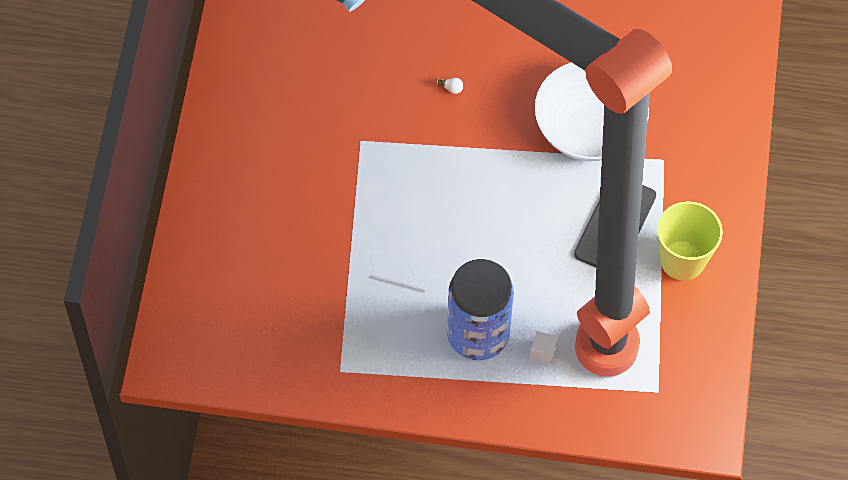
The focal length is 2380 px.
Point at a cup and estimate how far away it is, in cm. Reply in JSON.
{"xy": [687, 239], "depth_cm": 332.1}
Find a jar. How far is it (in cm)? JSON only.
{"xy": [479, 309], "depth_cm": 311.3}
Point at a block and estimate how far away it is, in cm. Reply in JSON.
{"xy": [543, 347], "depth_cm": 322.3}
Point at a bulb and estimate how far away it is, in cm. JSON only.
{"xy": [451, 85], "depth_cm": 341.7}
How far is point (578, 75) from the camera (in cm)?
341.3
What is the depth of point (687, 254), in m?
3.317
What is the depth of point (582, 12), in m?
3.499
